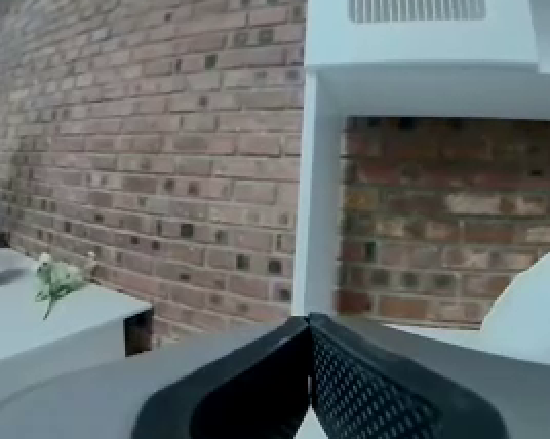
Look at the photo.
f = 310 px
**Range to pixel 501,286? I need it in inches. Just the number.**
22.2

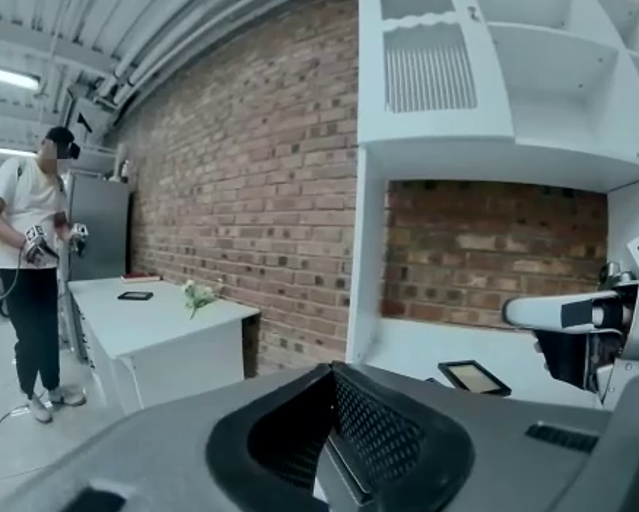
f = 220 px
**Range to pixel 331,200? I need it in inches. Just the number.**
30.6

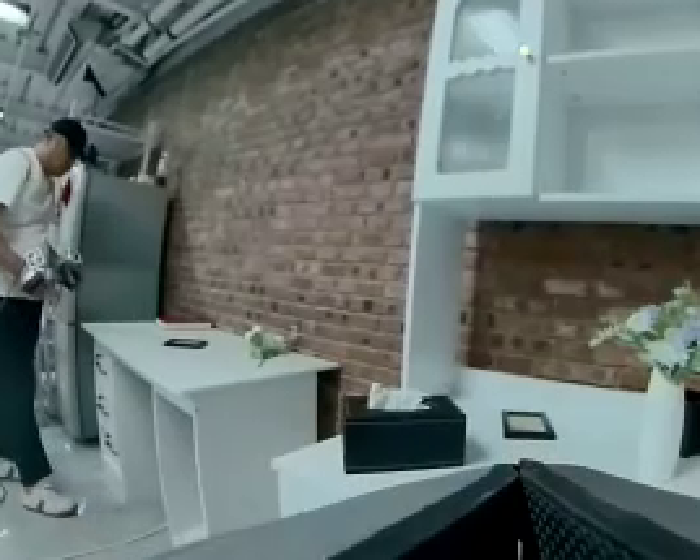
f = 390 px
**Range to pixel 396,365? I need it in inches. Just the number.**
51.4

